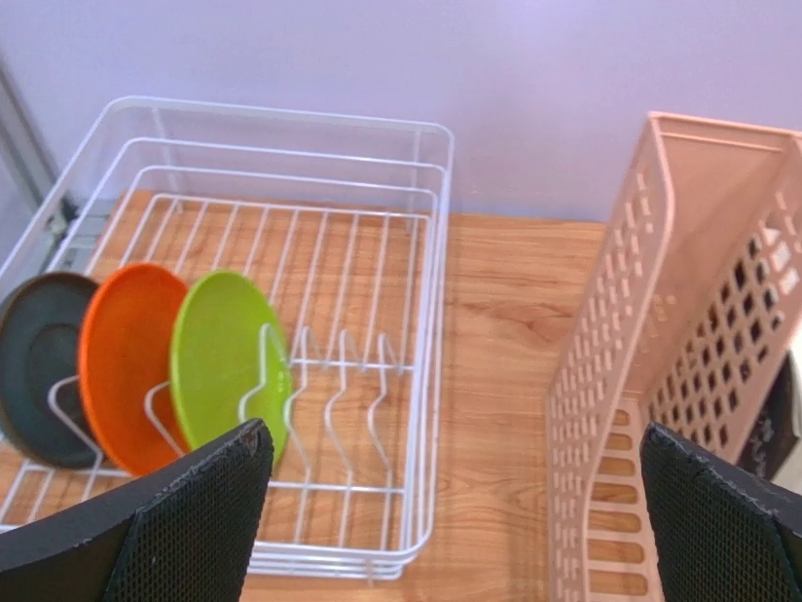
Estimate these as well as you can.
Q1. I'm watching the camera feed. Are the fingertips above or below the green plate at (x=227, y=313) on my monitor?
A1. below

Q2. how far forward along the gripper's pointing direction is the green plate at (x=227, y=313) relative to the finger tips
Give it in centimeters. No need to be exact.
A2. 22 cm

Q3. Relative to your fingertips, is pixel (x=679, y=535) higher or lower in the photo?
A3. lower

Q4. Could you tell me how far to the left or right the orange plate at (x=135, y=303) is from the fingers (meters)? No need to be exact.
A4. 0.22 m left

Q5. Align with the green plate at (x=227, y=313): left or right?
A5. left

